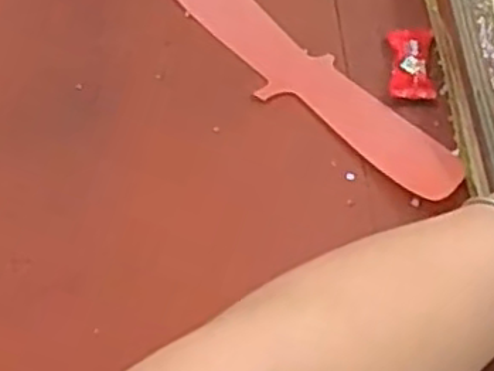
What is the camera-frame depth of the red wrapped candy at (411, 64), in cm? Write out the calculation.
Edge pixels: (411, 29), (411, 101)
Real span across the line of sight ≈ 4.3 cm
Span in the image = 101 - 29 = 72 px
Focal length ≈ 830 px
Depth = focal length * real span / span in the image = 830 * 4.3 / 72 = 49.6 cm
